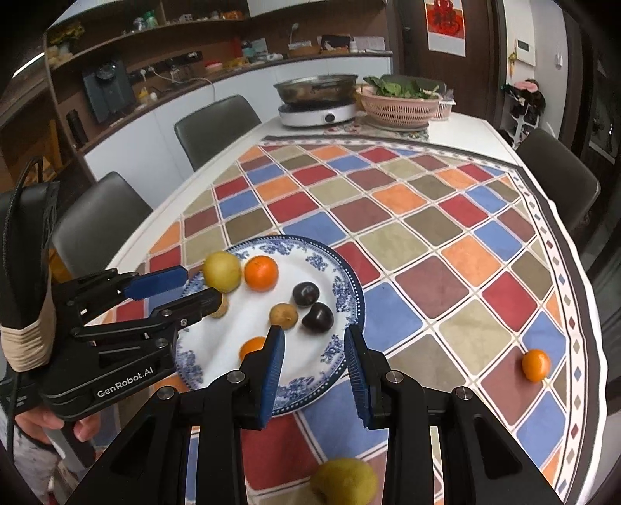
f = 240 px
The camera is separated from the checked cloth at <427, 233> by 29.5 cm.
The distance of the checked cloth at <427, 233> from the spot at pixel <359, 458> is about 27.5 cm.
The depth at the spot at pixel <265, 241> is 30.6 cm.
The camera's distance to the spot at pixel <126, 314> comes out to 27.8 cm.
